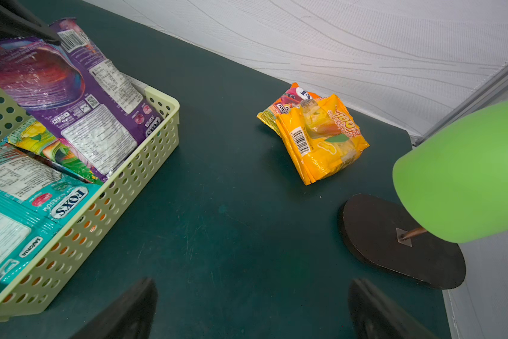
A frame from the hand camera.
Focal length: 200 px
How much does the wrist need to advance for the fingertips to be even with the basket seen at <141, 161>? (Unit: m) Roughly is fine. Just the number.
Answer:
0.20
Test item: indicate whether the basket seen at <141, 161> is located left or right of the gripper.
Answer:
left
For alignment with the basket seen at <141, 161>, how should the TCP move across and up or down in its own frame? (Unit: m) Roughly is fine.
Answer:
left 0.15; down 0.02
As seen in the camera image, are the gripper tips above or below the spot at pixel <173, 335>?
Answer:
above
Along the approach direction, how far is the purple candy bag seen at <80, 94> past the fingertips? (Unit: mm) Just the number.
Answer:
188
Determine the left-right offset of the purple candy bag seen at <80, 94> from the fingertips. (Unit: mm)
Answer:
left 201
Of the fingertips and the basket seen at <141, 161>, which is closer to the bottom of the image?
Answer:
the fingertips
